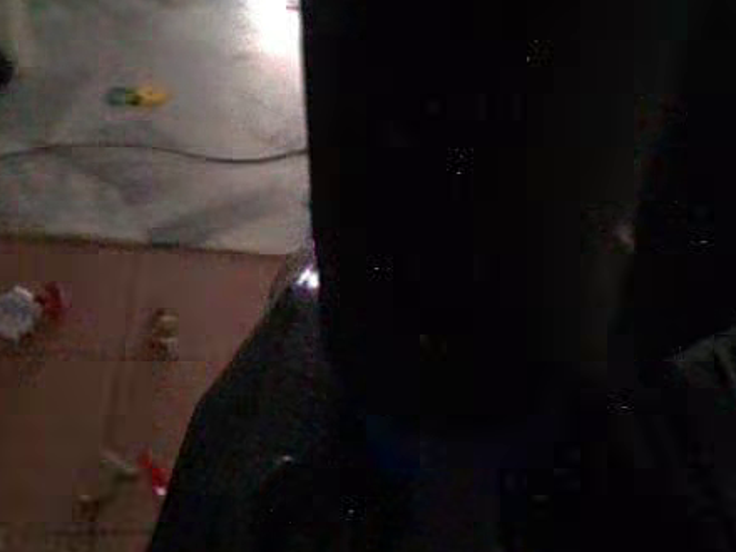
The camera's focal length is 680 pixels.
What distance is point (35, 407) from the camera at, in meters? About 0.963 m.
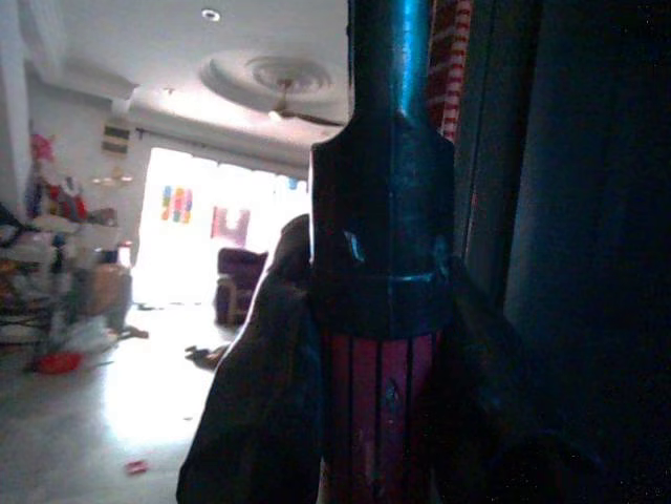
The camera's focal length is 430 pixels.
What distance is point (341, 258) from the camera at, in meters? About 0.065 m.
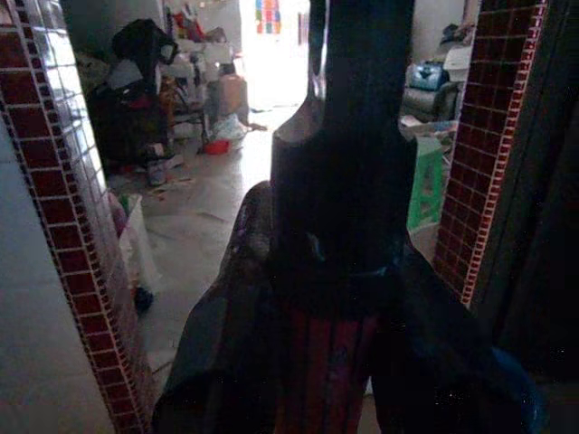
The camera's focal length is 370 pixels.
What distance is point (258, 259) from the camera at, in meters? About 0.069 m.
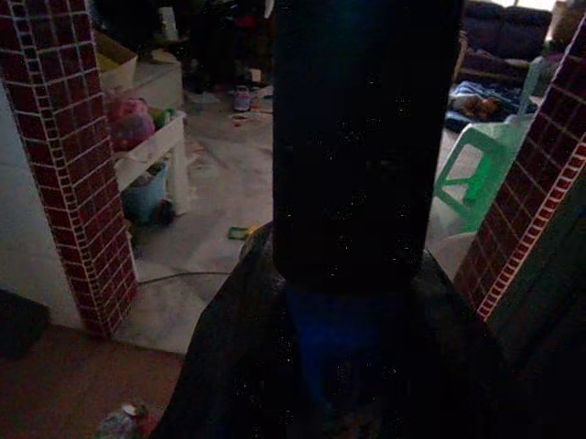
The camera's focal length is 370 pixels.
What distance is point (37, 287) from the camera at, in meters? About 0.902 m.
